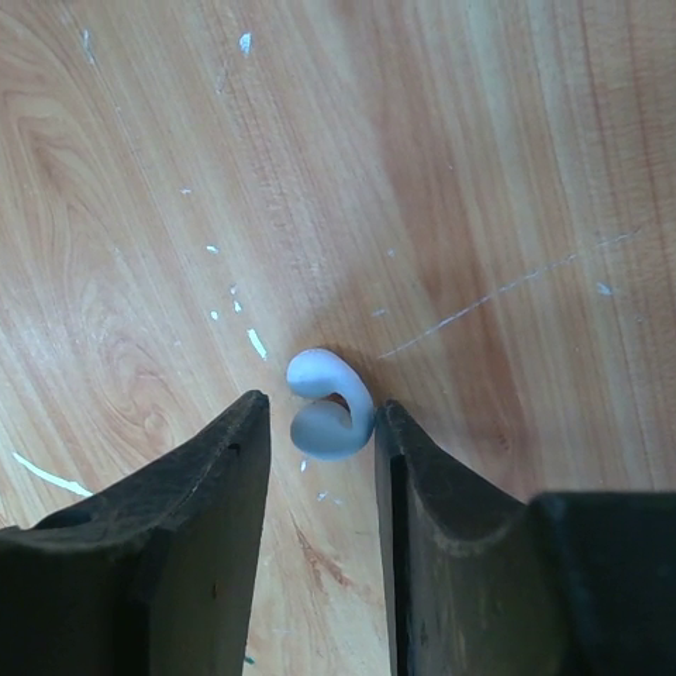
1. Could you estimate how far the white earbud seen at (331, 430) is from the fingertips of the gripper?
Approximately 0.7 centimeters
